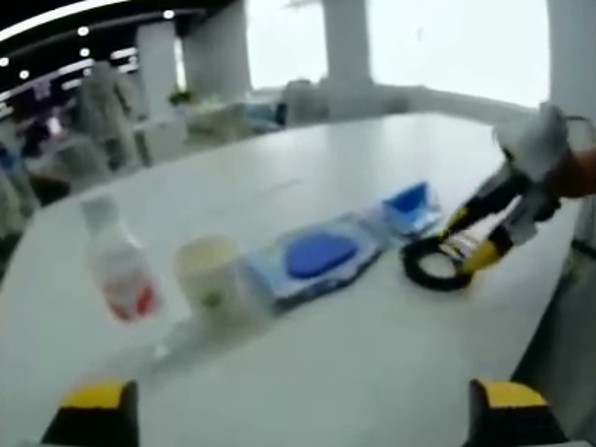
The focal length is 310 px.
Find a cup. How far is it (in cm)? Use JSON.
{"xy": [207, 261], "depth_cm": 30.5}
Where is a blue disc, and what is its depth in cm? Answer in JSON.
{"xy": [320, 250], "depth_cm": 42.2}
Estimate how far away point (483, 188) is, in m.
0.305
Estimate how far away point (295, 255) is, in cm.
41.6
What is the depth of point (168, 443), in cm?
20.8
